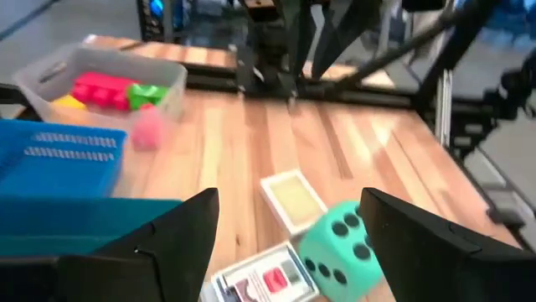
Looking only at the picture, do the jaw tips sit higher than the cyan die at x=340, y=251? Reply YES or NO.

YES.

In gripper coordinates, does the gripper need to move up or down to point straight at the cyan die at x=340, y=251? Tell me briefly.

It's down.

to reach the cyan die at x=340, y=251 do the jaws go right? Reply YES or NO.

YES

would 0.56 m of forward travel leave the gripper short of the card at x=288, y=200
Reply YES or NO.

NO

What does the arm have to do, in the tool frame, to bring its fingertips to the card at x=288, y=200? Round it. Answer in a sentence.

Move 0.01 m to the right, 0.13 m down and 0.23 m forward.

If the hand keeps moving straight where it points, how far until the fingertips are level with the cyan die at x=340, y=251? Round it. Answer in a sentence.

The approach depth from the fingertips to the cyan die at x=340, y=251 is about 0.11 m.

